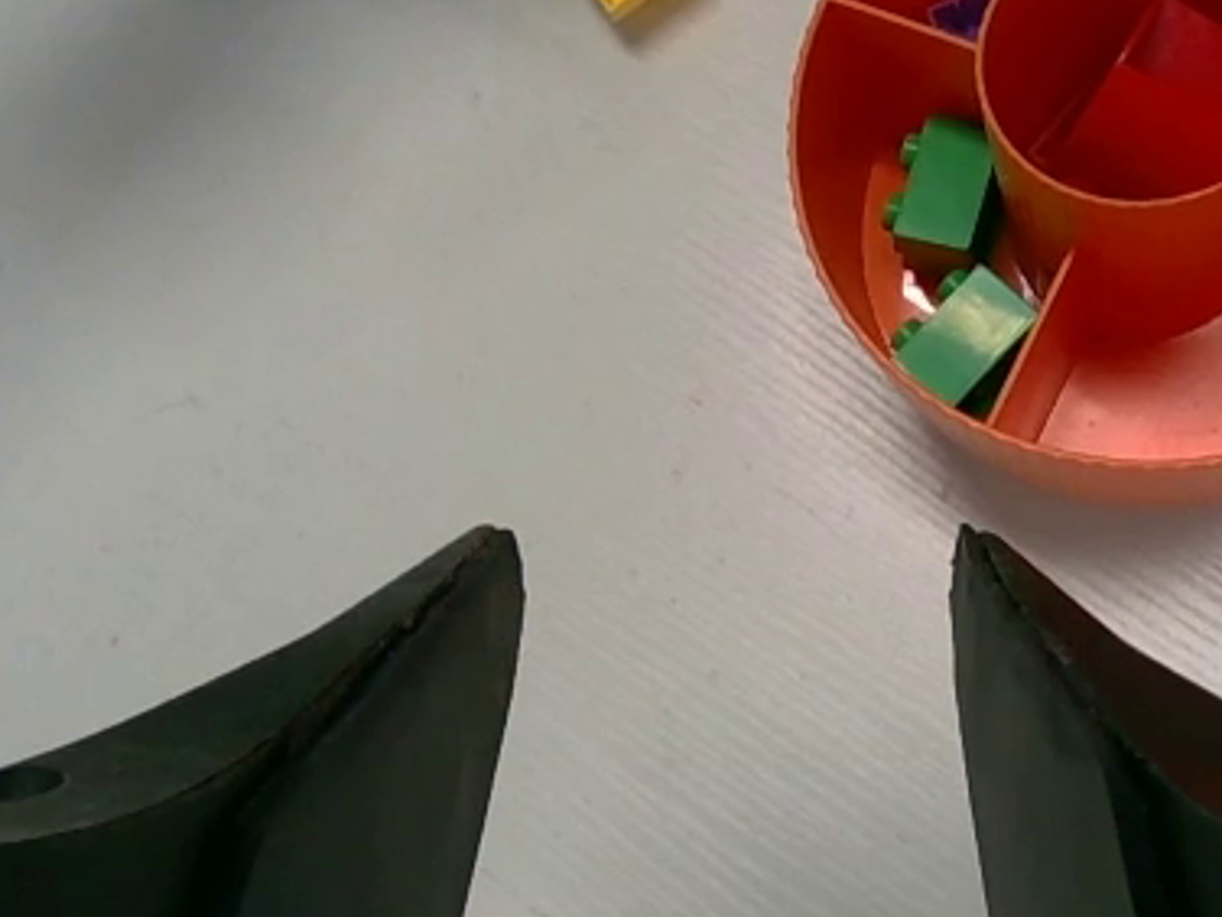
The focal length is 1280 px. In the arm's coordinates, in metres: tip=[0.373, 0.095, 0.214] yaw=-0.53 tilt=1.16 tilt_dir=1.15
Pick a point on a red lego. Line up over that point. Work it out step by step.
Red lego: at (1171, 108)
Where the gripper would land: (941, 669)
Error right in the image ≈ 0.060 m
Error up in the image ≈ 0.098 m
Image right, in the arm's axes = (cos(yaw), sin(yaw)) = (cos(-0.53), sin(-0.53)) = (0.863, -0.506)
Image up, in the arm's axes = (-sin(yaw), cos(yaw)) = (0.506, 0.863)
Move = error right · image right + error up · image up = 0.060 · (0.863, -0.506) + 0.098 · (0.506, 0.863) = (0.101, 0.054) m
Target = tip + move = (0.373, 0.095) + (0.101, 0.054) = (0.474, 0.149) m
Distance to move = √(0.101² + 0.054²) = 0.115 m
Already lined up (within 0.02 m)? 0.115 ≥ 0.02, so no
